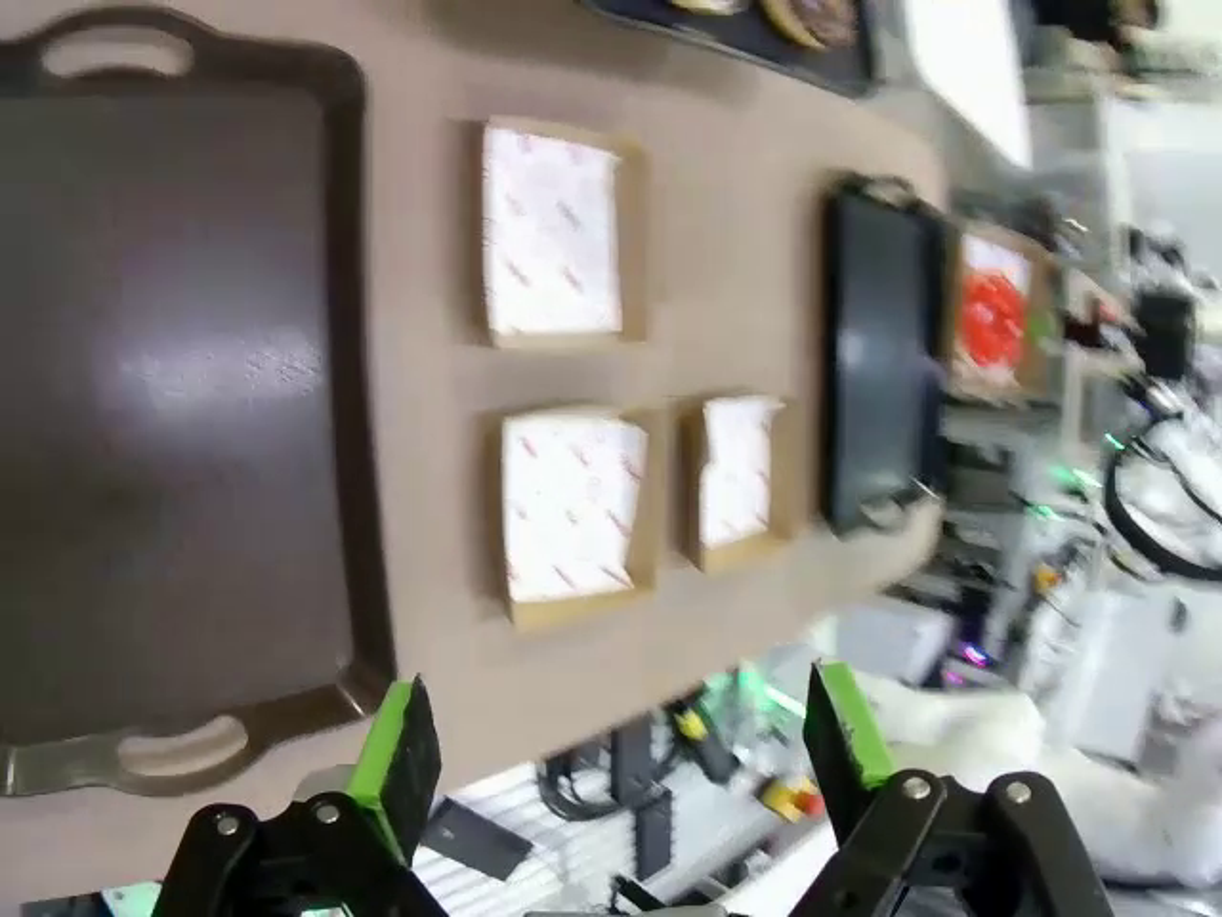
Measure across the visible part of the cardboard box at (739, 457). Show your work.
Physical span ≈ 15.9 cm
Edge pixels: (738, 392), (742, 564)
Apparent span = √((742 − 738)² + (564 − 392)²) = 172 px
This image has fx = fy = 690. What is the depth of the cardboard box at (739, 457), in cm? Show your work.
Distance = focal length × physical span / apparent span = 690 × 15.9 / 172 = 63.8 cm
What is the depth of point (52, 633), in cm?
27.9
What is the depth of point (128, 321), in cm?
28.8
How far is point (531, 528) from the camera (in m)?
0.48
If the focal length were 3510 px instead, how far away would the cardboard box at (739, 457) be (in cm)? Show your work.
Distance = focal length × physical span / apparent span = 3510 × 15.9 / 172 = 324.5 cm
